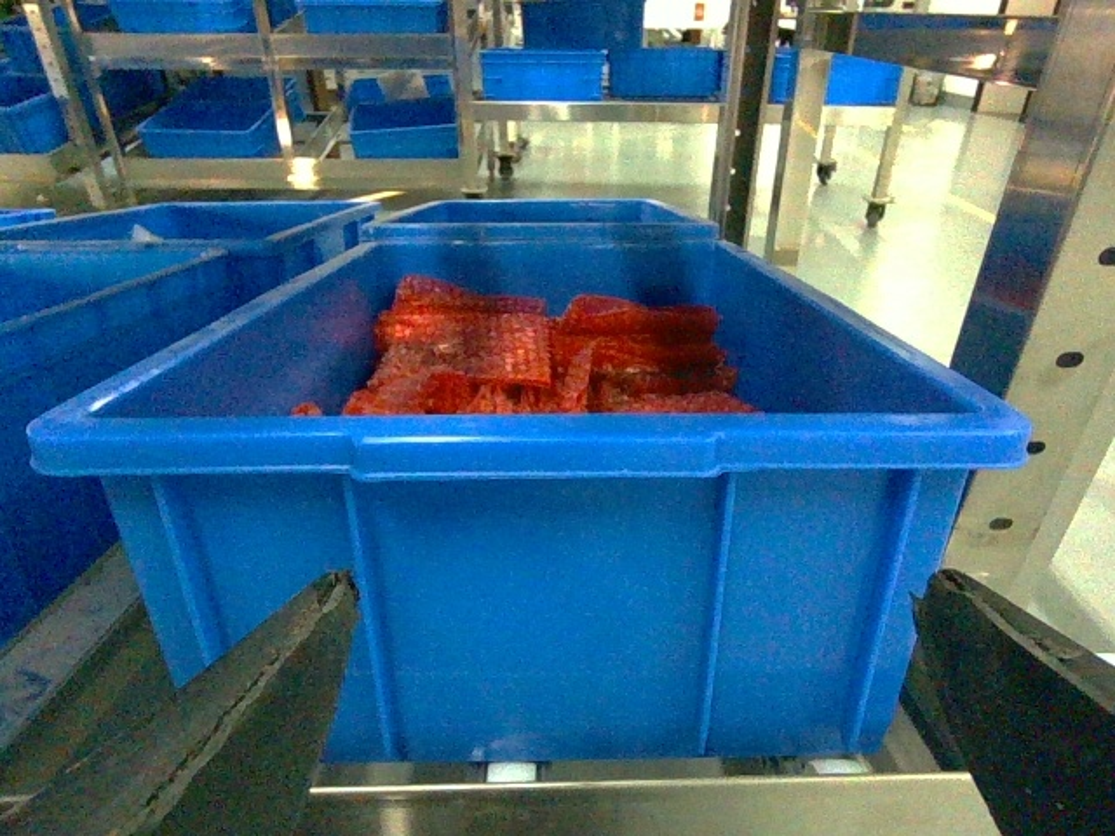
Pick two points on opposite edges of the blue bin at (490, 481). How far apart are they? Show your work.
True span ≈ 30.9 cm
Edges: (105, 486), (968, 475)
Span in the image = √((968 − 105)² + (486 − 475)²) = 863 px
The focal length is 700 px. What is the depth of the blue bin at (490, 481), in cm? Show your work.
Distance from the camera = focal length × true span ÷ span in the image = 700 × 30.9 ÷ 863 = 25.1 cm
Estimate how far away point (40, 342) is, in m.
0.39
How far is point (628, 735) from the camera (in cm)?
30.1
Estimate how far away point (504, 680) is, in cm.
28.7
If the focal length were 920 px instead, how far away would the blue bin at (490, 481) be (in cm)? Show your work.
Distance from the camera = focal length × true span ÷ span in the image = 920 × 30.9 ÷ 863 = 32.9 cm
